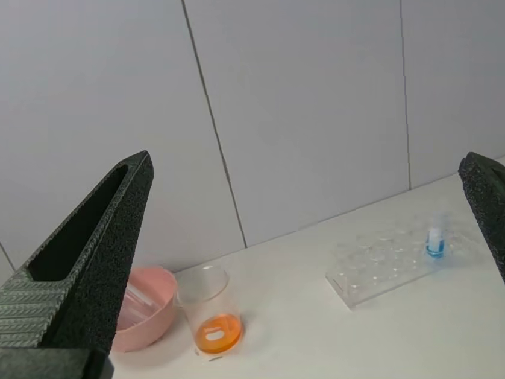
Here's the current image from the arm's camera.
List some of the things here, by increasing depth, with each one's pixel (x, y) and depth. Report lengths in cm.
1. clear plastic cup: [204, 295]; 65.8 cm
2. pink bowl: [156, 283]; 66.6 cm

